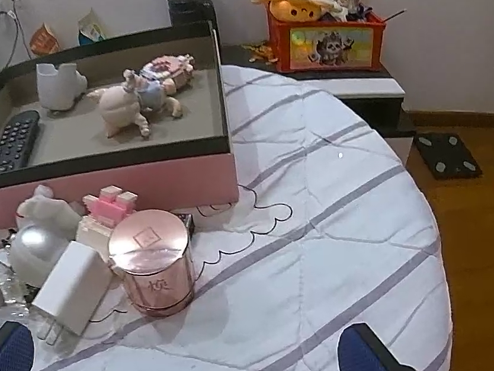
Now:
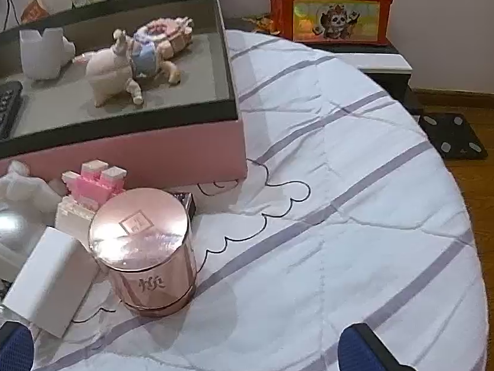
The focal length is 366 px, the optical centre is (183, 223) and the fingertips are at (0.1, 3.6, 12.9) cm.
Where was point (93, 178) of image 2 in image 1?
[110, 201]
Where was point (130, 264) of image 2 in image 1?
[141, 269]
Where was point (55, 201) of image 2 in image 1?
[76, 220]
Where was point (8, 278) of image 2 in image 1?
[36, 284]
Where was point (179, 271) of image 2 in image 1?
[181, 277]
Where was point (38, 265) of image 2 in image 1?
[63, 273]
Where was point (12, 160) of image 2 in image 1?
[38, 184]
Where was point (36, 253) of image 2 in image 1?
[61, 263]
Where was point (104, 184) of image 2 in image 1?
[119, 206]
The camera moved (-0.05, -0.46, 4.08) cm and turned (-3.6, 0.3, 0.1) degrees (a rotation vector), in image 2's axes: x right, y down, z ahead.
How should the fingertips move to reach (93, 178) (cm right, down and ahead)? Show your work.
In image 1: (110, 201)
Lens distortion: small
Without the rotation = (110, 201) rotated by (3.6, -0.3, -0.1) degrees = (108, 178)
Shift in x = 108 - 93 = 15 px
Pixels from centre = 108 - 183 = -75 px
Depth = (focal length · move right - pixels from centre · move ahead) / shift = (366 · (-0.05) - (-75) · 4.08) / 15 = (-18.3 - (-306)) / 15 = 287.7 / 15 = 19.2 cm
Right of the camera = (x - centre x) · depth / focal length = (93 - 183) · 19.2 / 366 = -4.7 cm
Down from the camera = (y - centre y) · depth / focal length = (178 - 223) · 19.2 / 366 = -2.4 cm
Offset = (right, down, depth) - fingertips = (-4.7, -2.4, 19.2) - (0.1, 3.6, 12.9) = (-4.8, -6.0, 6.3) cm
Would the fingertips close on that exact spot? no
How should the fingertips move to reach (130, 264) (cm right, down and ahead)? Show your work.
In image 1: (141, 269)
Lens distortion: small
Without the rotation = (141, 269) rotated by (3.6, -0.3, -0.1) degrees = (139, 246)
Shift in y = 246 - 264 = -18 px
Pixels from centre = 246 - 223 = 23 px
Depth = (focal length · move down - pixels from centre · move ahead) / shift = (366 · (-0.46) - 23 · 4.08) / (-18) = (-168.36 - 93.84) / (-18) = -262.2 / (-18) = 14.6 cm
Right of the camera = (x - centre x) · depth / focal length = (130 - 183) · 14.6 / 366 = -2.1 cm
Down from the camera = (y - centre y) · depth / focal length = (264 - 223) · 14.6 / 366 = 1.6 cm
Offset = (right, down, depth) - fingertips = (-2.1, 1.6, 14.6) - (0.1, 3.6, 12.9) = (-2.2, -2.0, 1.7) cm
Would the fingertips close on that exact spot? no
